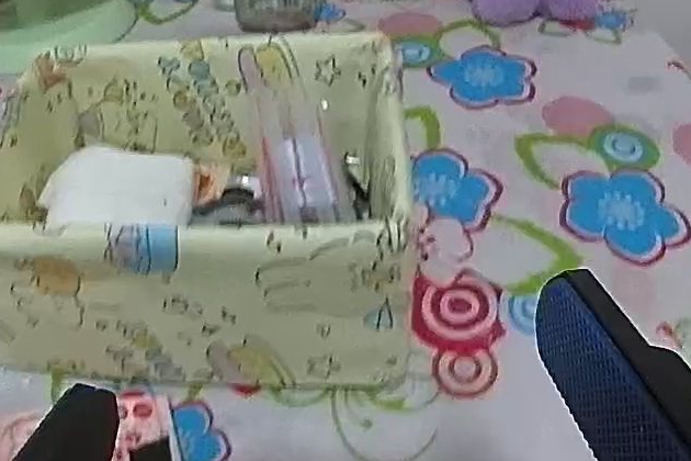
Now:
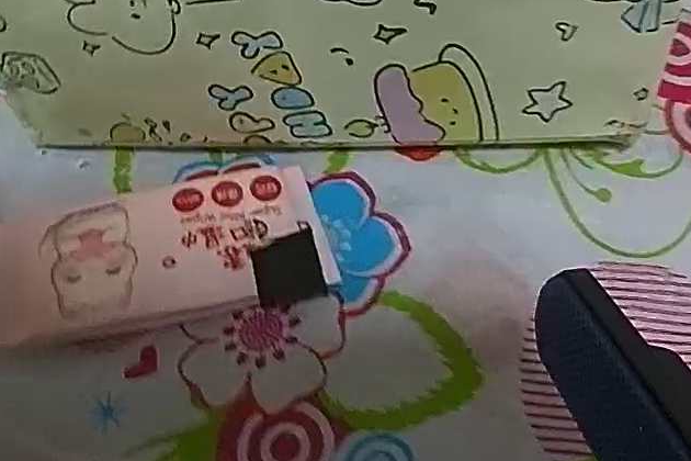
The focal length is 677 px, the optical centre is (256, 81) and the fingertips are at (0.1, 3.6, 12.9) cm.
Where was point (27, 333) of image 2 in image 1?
out of view
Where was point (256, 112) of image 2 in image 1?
[136, 363]
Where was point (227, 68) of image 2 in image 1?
[116, 340]
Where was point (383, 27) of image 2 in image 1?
[206, 326]
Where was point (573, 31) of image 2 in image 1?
[328, 331]
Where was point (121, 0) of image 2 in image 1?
[48, 301]
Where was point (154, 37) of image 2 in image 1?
[69, 321]
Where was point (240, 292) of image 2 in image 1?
out of view
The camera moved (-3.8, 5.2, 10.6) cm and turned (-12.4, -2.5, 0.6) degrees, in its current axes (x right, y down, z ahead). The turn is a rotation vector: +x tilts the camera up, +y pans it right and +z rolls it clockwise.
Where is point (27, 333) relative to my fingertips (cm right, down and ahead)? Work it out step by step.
In image 1: out of view, so can't triangulate
Estimated depth ≈ 15.7 cm
Right of the camera ≈ -5.8 cm
Down from the camera ≈ 6.4 cm
Offset = (right, down, depth) − fingertips = (-5.8, 6.4, 15.7) − (0.1, 3.6, 12.9) = (-5.9, 2.8, 2.8) cm
If I closed now, would that point be between the fingertips? no
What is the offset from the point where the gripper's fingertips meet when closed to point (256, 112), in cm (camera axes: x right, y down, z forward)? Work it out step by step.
In image 1: (136, 363)
Lens distortion: too large to triangulate
Estimated depth ≈ 18.5 cm
Right of the camera = (x − centre x) × depth / focal length = (256 − 256) × 18.5 / 677 = 0.0 cm
Down from the camera = (y − centre y) × depth / focal length = (112 − 81) × 18.5 / 677 = 0.8 cm
Offset = (right, down, depth) − fingertips = (0.0, 0.8, 18.5) − (0.1, 3.6, 12.9) = (-0.1, -2.8, 5.6) cm
If I closed now, would that point be between the fingertips? no
